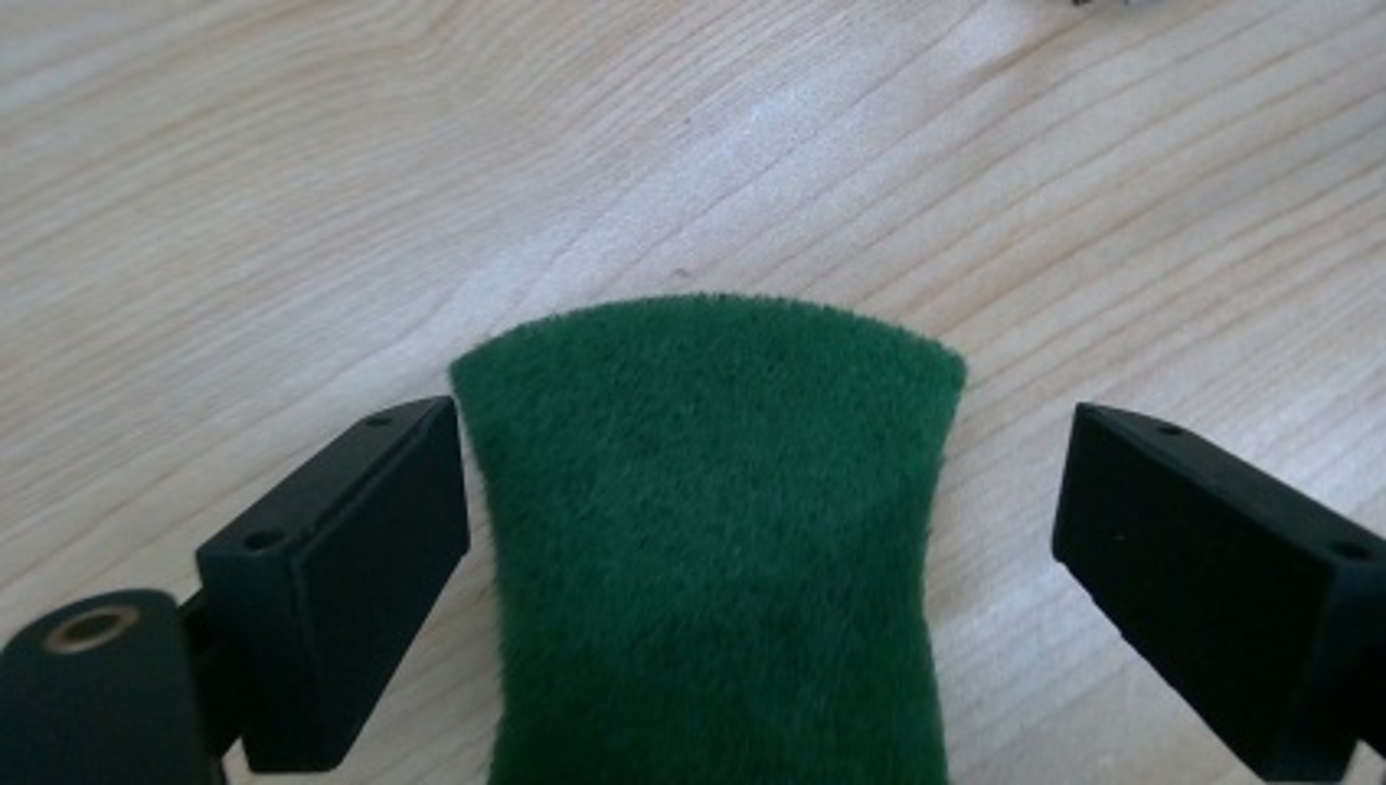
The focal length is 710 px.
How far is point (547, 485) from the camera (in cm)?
10.0
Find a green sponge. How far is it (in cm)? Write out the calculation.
Position in the image: (710, 433)
Edges: (495, 539), (923, 539)
Span in pixels = 923 - 495 = 428 px
Actual span ≈ 6.0 cm
Distance = focal length · actual span / span in pixels = 710 · 6.0 / 428 = 10.0 cm
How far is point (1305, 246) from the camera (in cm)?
13.3
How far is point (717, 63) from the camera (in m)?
0.139
